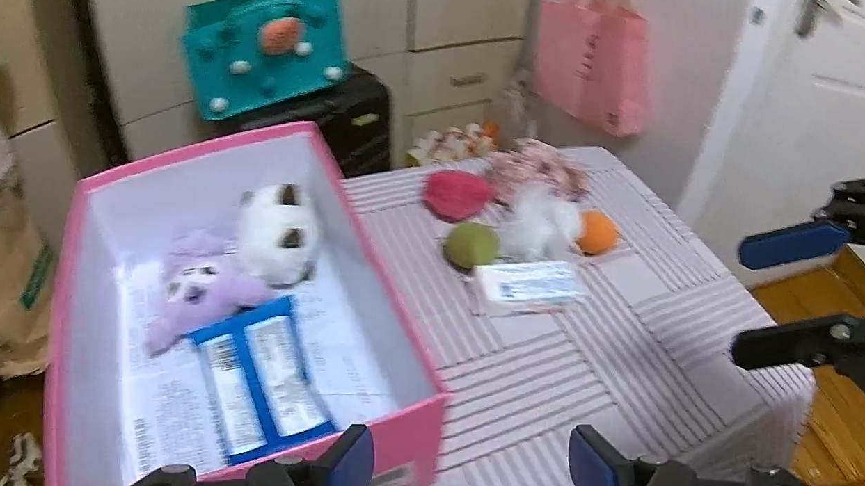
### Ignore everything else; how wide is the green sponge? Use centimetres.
My estimate is 4.8 cm.

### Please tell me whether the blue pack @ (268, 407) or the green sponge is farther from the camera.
The green sponge lies farther out.

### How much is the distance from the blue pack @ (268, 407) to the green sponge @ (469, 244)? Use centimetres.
They're about 20.8 cm apart.

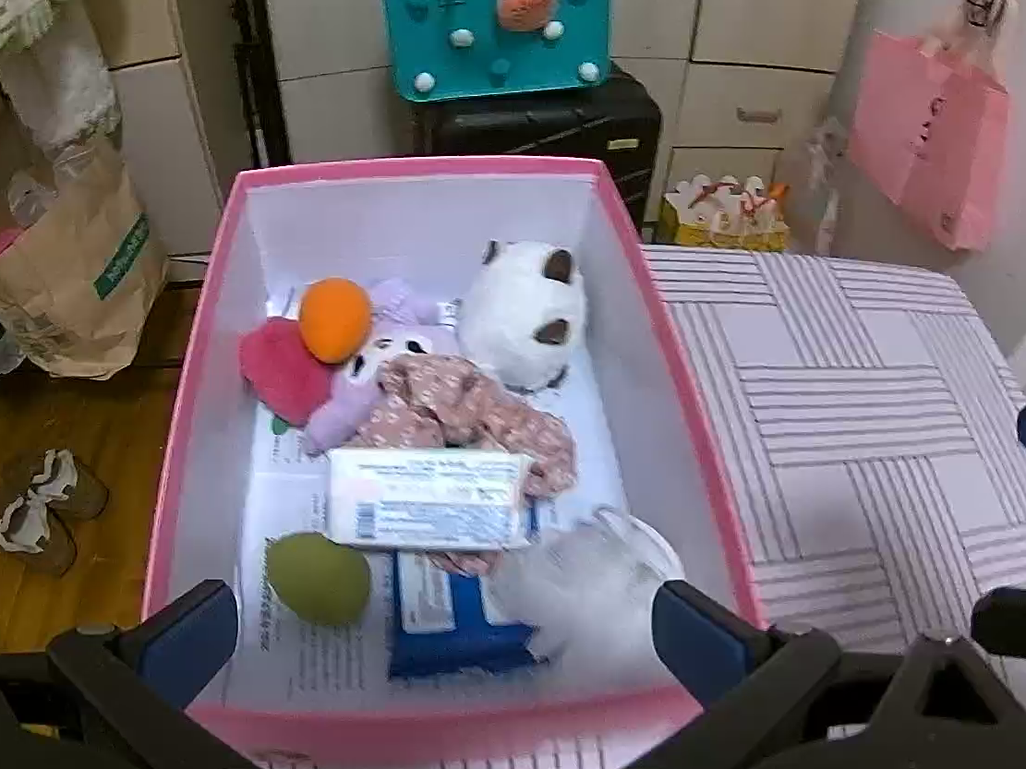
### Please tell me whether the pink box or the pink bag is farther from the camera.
The pink bag lies farther out.

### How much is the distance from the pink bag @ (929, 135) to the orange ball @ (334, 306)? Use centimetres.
They're about 97.9 cm apart.

